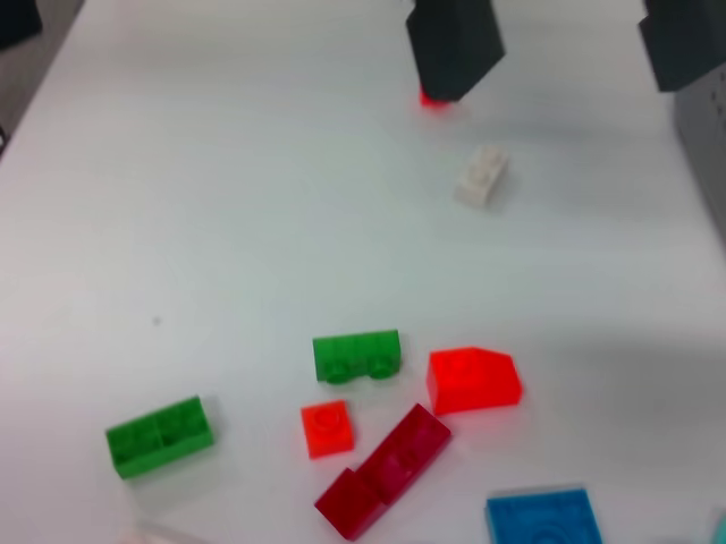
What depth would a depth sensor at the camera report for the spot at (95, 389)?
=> About 256 millimetres.
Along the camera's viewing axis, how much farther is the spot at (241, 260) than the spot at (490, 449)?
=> Roughly 60 millimetres farther from the camera.
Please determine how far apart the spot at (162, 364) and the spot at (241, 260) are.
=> 59 millimetres or so.
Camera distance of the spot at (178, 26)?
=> It's about 427 millimetres away.
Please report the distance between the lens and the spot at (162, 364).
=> The depth is 263 millimetres.
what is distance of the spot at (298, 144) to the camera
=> Close to 351 millimetres.
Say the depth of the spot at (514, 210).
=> Around 317 millimetres.
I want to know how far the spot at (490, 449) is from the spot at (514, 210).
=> Somewhere around 122 millimetres.
